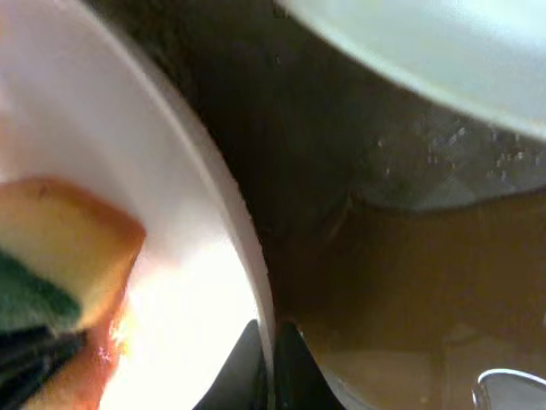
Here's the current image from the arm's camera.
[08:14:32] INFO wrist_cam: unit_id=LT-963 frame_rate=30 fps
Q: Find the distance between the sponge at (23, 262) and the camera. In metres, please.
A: 0.09 metres
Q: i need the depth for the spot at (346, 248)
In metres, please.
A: 0.09 metres
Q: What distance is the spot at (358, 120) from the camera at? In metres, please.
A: 0.08 metres
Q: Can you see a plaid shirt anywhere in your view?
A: No, there isn't one.
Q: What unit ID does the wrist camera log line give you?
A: LT-963
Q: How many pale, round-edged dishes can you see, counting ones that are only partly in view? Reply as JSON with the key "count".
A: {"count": 2}
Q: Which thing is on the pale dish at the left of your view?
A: A yellow and green sponge is on the dish at the left.
